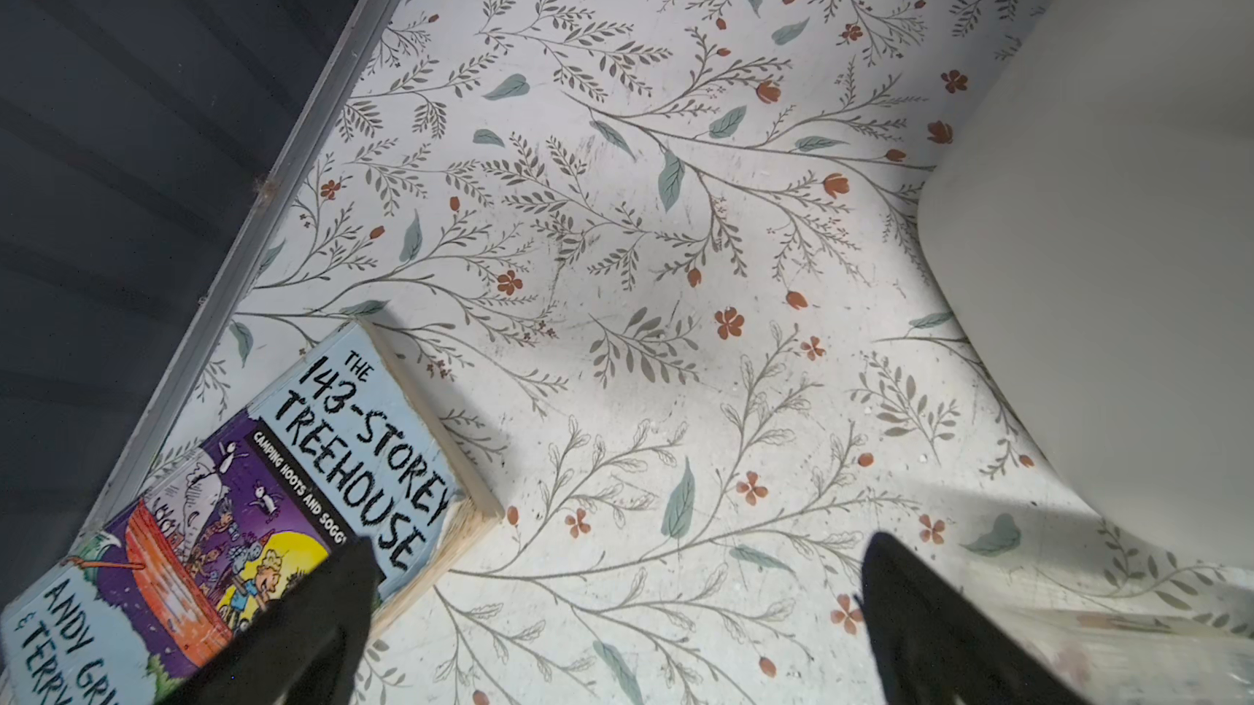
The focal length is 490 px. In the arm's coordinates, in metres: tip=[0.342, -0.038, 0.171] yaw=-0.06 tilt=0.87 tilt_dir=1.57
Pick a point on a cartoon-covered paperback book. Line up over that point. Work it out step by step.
Cartoon-covered paperback book: pixel (335, 463)
Spot straight below the gripper: (634, 532)
Error right in the picture ≈ -0.142 m
Error up in the picture ≈ 0.030 m
Picture right, in the arm's axes = (cos(yaw), sin(yaw)) = (cos(-0.06), sin(-0.06)) = (0.998, -0.060)
Picture up, in the arm's axes = (-sin(yaw), cos(yaw)) = (0.060, 0.998)
Move = error right × picture right + error up × picture up = -0.142 × (0.998, -0.060) + 0.030 × (0.060, 0.998) = (-0.140, 0.038) m
New position = tip + move = (0.342, -0.038) + (-0.140, 0.038) = (0.202, 0.000) m
Length of the move = √((-0.140)² + 0.038²) = 0.145 m
Lined up to begin with (within 0.02 m)? 0.145 ≥ 0.02, so no
